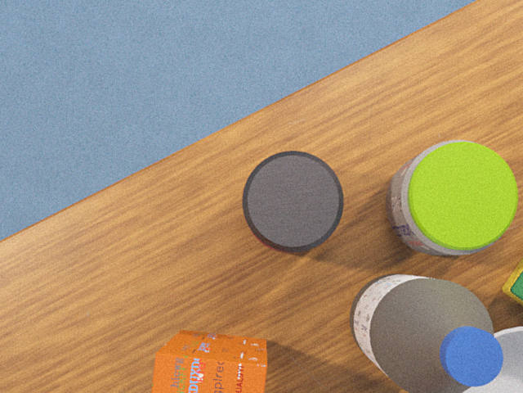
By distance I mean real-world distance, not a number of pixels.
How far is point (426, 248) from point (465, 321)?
167 mm

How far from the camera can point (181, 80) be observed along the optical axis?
1.67m

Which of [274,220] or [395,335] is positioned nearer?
[395,335]

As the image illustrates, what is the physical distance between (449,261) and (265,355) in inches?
8.42

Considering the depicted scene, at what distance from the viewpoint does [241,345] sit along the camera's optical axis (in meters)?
0.73

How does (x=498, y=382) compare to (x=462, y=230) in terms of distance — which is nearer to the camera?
(x=462, y=230)

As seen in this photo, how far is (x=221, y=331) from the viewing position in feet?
2.63

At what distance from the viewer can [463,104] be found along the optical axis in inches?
32.04

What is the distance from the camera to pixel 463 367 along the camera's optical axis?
1.648 ft

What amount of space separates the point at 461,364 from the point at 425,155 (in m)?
0.24

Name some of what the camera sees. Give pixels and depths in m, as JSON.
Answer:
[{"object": "bottle", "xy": [426, 333], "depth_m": 0.567}]

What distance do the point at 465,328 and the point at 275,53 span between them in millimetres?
1208

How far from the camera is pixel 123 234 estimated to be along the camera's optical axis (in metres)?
0.81

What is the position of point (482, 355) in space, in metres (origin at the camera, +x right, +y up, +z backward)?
(0.115, -0.083, -0.503)

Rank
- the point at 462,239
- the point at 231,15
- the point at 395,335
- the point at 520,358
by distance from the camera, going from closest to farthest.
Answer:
the point at 395,335, the point at 462,239, the point at 520,358, the point at 231,15

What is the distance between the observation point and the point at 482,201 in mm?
692

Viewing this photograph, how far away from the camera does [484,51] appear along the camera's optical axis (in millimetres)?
817

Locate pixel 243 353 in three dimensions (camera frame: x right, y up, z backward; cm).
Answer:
(-1.2, -10.8, -66.8)
